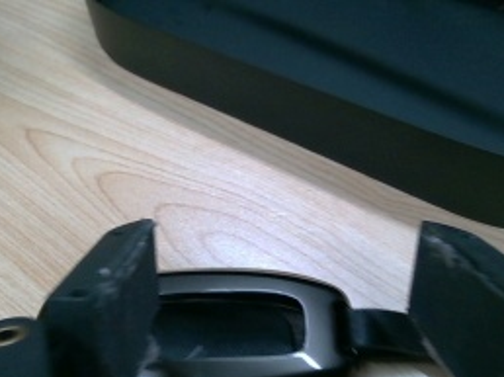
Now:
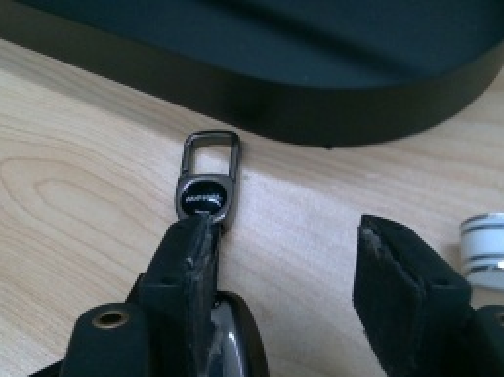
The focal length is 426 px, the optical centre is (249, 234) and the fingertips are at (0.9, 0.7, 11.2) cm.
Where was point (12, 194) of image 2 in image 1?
[173, 243]
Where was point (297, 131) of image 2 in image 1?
[492, 210]
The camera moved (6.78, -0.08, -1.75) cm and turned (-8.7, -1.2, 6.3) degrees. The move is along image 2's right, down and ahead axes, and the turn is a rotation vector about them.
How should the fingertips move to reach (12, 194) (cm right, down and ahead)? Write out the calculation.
Match in image 1: (173, 243)
Lens distortion: small
With the camera's turn undone = (173, 243) rotated by (8.7, 1.2, -6.3) degrees = (180, 186)
Disparity in x = 180 - 12 = 168 px
Pixels from centre = 180 - 249 = -69 px
Depth = (focal length * move right - pixels from centre * move ahead) / disparity = (426 * 6.78 - (-69) * (-1.75)) / 168 = (2888.28 - 120.75) / 168 = 2767.53 / 168 = 16.5 cm
Right of the camera = (x - centre x) * depth / focal length = (12 - 249) * 16.5 / 426 = -9.2 cm
Down from the camera = (y - centre y) * depth / focal length = (194 - 234) * 16.5 / 426 = -1.5 cm
From the fingertips = (right, down, depth) - fingertips = (-9.2, -1.5, 16.5) - (0.9, 0.7, 11.2) = (-10.1, -2.2, 5.3) cm
Would the fingertips close on that exact spot? no
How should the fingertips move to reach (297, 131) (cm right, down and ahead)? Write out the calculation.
Match in image 1: (492, 210)
Lens distortion: small
With the camera's turn undone = (492, 210) rotated by (8.7, 1.2, -6.3) degrees = (502, 115)
Disparity in x = 502 - 297 = 205 px
Pixels from centre = 502 - 249 = 253 px
Depth = (focal length * move right - pixels from centre * move ahead) / disparity = (426 * 6.78 - 253 * (-1.75)) / 205 = (2888.28 - (-442.75)) / 205 = 3331.03 / 205 = 16.2 cm
Right of the camera = (x - centre x) * depth / focal length = (297 - 249) * 16.2 / 426 = 1.8 cm
Down from the camera = (y - centre y) * depth / focal length = (131 - 234) * 16.2 / 426 = -3.9 cm
From the fingertips = (right, down, depth) - fingertips = (1.8, -3.9, 16.2) - (0.9, 0.7, 11.2) = (0.9, -4.6, 5.0) cm
Would the fingertips close on that exact spot? no
